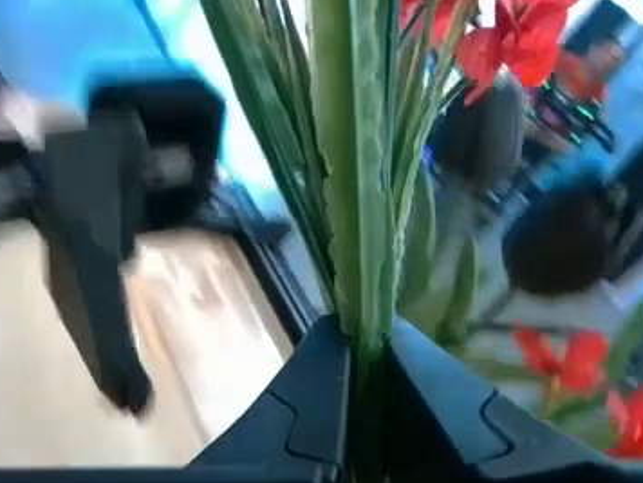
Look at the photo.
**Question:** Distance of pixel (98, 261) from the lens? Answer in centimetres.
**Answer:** It's roughly 14.2 cm from the lens.

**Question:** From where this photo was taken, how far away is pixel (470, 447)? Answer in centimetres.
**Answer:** 6.2 cm or so.

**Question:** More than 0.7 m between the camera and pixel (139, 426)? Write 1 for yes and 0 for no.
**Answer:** 0

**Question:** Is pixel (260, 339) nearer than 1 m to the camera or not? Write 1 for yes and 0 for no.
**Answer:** 1

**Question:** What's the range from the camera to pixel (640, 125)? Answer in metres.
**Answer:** Around 4.185 m.

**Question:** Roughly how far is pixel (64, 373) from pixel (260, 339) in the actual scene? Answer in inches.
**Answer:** ~7.5 in

